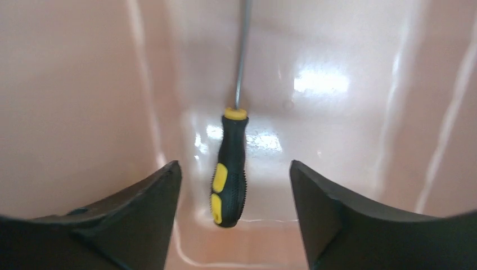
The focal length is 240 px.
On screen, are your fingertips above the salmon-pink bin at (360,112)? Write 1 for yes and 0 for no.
0
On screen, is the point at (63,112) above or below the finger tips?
above
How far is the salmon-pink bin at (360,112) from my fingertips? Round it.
4in
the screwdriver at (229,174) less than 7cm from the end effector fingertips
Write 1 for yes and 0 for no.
1
